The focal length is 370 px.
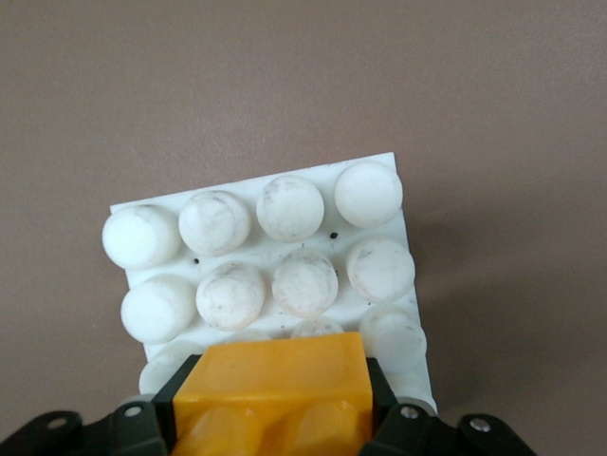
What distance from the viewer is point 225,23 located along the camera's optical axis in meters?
0.158

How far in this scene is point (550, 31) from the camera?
0.516ft

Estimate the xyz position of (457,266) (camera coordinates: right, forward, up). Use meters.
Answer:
(0.070, 0.169, -0.016)

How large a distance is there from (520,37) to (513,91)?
23 mm

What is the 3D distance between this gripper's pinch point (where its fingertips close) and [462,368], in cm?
8.6

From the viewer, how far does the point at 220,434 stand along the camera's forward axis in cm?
10.5

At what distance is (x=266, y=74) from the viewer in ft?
0.527

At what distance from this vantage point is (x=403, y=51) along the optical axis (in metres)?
0.159

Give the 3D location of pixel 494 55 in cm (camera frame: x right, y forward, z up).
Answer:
(8.2, 15.9, 7.7)

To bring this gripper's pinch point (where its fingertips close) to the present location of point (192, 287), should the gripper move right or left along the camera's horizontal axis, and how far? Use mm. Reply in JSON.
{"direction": "left", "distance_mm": 41}

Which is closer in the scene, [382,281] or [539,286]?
[382,281]

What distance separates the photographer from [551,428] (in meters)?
0.179

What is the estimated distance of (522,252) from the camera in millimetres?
169

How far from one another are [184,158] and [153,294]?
0.061 metres

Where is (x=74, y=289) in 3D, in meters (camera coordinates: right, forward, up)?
(-0.110, 0.173, -0.027)

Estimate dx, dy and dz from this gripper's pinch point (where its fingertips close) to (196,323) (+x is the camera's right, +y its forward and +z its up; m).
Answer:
(-0.039, 0.001, 0.021)

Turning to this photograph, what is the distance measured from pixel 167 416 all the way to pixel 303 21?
16.2 cm

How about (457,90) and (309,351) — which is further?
(457,90)

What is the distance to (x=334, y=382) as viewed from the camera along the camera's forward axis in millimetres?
119

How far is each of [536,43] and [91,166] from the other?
0.204 m

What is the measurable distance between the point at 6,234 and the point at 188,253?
87 millimetres

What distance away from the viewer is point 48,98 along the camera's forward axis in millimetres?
162

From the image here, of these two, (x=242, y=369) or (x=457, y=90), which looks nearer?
(x=242, y=369)

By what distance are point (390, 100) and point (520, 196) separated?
7.3 cm
